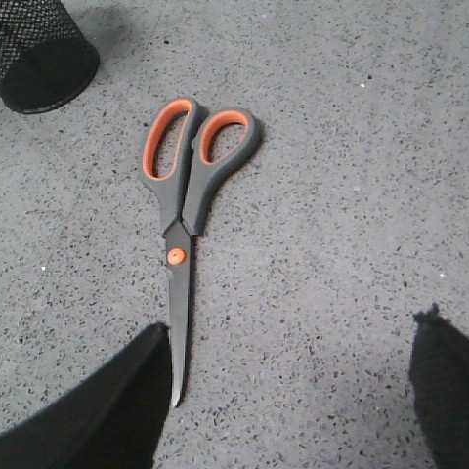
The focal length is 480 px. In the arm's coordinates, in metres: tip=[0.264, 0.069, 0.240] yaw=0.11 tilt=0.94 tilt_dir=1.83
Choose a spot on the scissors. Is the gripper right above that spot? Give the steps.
Scissors: at (186, 191)
Going straight down, the gripper lands at: (354, 434)
Error right in the picture: about -0.089 m
Error up in the picture: about 0.143 m
Picture right, in the arm's axes = (cos(yaw), sin(yaw)) = (cos(0.11), sin(0.11)) = (0.994, 0.110)
Picture up, in the arm's axes = (-sin(yaw), cos(yaw)) = (-0.110, 0.994)
Move = error right * picture right + error up * picture up = -0.089 * (0.994, 0.110) + 0.143 * (-0.110, 0.994) = (-0.104, 0.132) m
Goal = tip + move = (0.264, 0.069) + (-0.104, 0.132) = (0.160, 0.201) m
Length of the move = sqrt((-0.104)^2 + 0.132^2) = 0.168 m
Lined up (within 0.02 m)? 0.168 >= 0.02, so no
